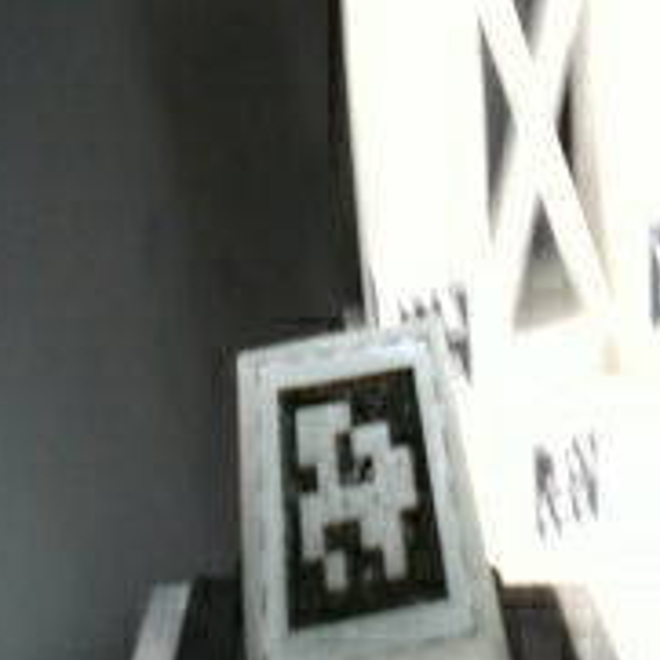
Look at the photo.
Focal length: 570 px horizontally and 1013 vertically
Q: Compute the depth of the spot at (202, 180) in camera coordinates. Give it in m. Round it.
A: About 0.24 m
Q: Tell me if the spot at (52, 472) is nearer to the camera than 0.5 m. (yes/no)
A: Yes
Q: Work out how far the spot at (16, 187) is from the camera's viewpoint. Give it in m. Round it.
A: About 0.23 m
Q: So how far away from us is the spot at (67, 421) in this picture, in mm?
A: About 241 mm
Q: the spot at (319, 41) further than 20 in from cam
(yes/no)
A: No
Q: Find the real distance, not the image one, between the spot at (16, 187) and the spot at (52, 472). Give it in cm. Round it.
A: About 7 cm
